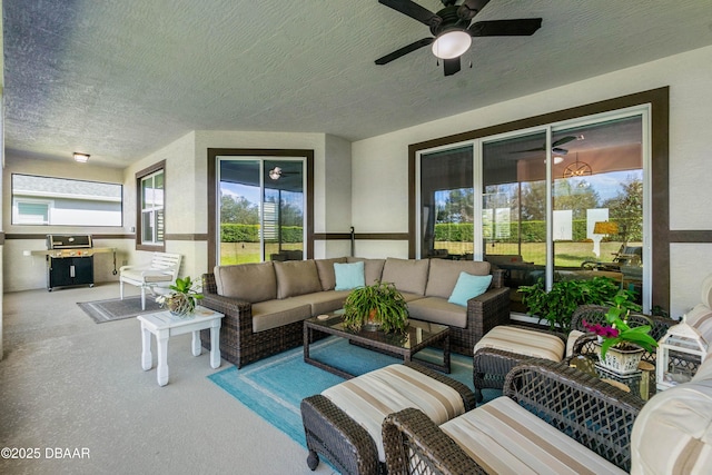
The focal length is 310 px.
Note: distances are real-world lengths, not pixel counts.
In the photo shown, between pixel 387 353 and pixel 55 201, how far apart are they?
26.9 feet

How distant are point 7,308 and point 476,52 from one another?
7558 millimetres

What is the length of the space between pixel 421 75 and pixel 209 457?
3.68 metres

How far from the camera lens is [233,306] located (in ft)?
9.04

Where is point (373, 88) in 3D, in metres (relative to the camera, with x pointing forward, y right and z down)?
(3.62, 0.20, -1.76)

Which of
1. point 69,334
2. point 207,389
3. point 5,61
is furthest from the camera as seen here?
point 69,334

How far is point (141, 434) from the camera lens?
1853 millimetres

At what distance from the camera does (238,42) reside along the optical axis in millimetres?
2715

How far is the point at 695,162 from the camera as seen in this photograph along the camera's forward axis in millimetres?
2848

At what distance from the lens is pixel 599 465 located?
3.43ft

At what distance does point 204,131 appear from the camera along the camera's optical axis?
5023 millimetres

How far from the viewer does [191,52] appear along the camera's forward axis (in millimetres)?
2861

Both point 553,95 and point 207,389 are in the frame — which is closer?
point 207,389

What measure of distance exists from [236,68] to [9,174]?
6645mm

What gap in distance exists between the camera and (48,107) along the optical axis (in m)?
4.02

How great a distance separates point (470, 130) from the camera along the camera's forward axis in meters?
4.32

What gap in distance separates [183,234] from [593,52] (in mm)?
6007

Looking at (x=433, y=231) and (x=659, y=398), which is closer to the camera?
(x=659, y=398)

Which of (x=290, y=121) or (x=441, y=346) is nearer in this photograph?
(x=441, y=346)

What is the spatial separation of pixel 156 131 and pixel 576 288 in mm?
6252

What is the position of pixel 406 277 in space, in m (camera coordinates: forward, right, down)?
(4.03, 0.67, 0.53)

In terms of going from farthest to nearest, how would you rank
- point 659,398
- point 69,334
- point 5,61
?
point 69,334 → point 5,61 → point 659,398

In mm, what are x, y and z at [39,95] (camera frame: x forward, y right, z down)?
(3678, -3800, -1710)
